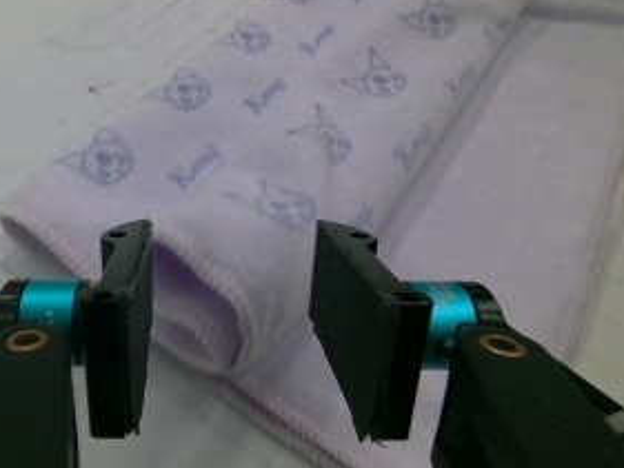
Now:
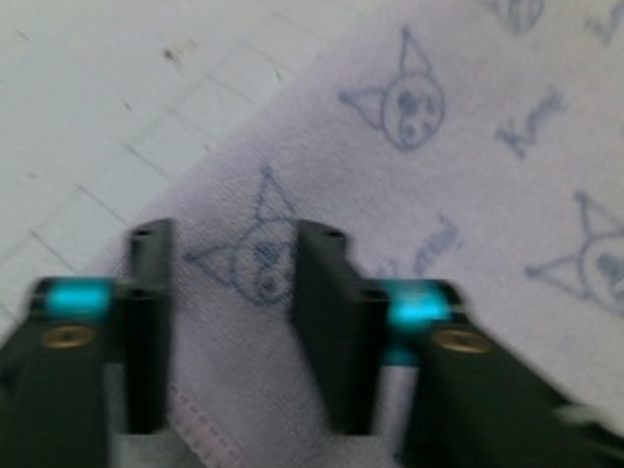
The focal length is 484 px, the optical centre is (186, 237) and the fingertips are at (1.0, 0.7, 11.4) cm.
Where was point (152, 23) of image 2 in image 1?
[80, 69]
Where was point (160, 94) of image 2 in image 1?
[86, 114]
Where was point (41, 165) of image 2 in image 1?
[3, 161]
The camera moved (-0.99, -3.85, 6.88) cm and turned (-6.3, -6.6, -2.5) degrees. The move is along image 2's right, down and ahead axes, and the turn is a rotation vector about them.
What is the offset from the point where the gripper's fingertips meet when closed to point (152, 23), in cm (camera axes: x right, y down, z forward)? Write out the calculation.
Match in image 1: (80, 69)
Lens distortion: small
With the camera's turn undone = (80, 69) rotated by (6.3, 6.6, 2.5) degrees = (143, 7)
Disparity in y = 7 − 23 = -16 px
Pixels from centre = 7 − 237 = -230 px
Depth = (focal length × move down − pixels from centre × move ahead) / disparity = (484 × (-3.85) − (-230) × 6.88) / (-16) = (-1863.4 − (-1582.4)) / (-16) = -281 / (-16) = 17.6 cm
Right of the camera = (x − centre x) × depth / focal length = (152 − 186) × 17.6 / 484 = -1.2 cm
Down from the camera = (y − centre y) × depth / focal length = (23 − 237) × 17.6 / 484 = -7.8 cm
Offset = (right, down, depth) − fingertips = (-1.2, -7.8, 17.6) − (1.0, 0.7, 11.4) = (-2.2, -8.5, 6.2) cm
Between the fingers? no
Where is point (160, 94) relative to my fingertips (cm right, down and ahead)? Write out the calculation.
Match in image 1: (86, 114)
Lens distortion: small
With the camera's turn undone = (86, 114) rotated by (6.3, 6.6, 2.5) degrees = (147, 55)
Disparity in y = 55 − 94 = -39 px
Pixels from centre = 55 − 237 = -182 px
Depth = (focal length × move down − pixels from centre × move ahead) / disparity = (484 × (-3.85) − (-182) × 6.88) / (-39) = (-1863.4 − (-1252.16)) / (-39) = -611.24 / (-39) = 15.7 cm
Right of the camera = (x − centre x) × depth / focal length = (160 − 186) × 15.7 / 484 = -0.8 cm
Down from the camera = (y − centre y) × depth / focal length = (94 − 237) × 15.7 / 484 = -4.6 cm
Offset = (right, down, depth) − fingertips = (-0.8, -4.6, 15.7) − (1.0, 0.7, 11.4) = (-1.8, -5.3, 4.3) cm
Between the fingers? no
